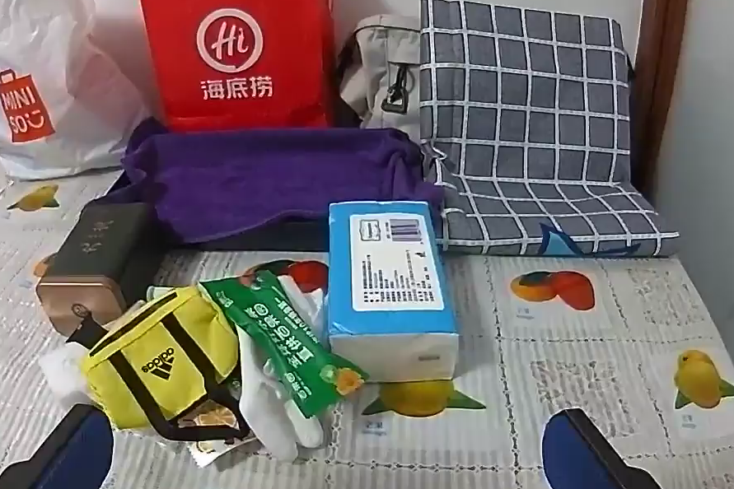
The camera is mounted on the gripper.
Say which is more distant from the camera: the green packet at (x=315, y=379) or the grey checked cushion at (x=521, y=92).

the grey checked cushion

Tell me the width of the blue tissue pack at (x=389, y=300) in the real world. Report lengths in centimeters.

8.5 cm

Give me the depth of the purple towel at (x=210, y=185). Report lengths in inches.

23.4 in

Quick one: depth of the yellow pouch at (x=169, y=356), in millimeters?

334 mm

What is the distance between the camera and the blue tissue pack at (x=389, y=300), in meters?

0.354 m

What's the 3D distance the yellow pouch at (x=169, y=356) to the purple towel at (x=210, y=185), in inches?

12.1 in

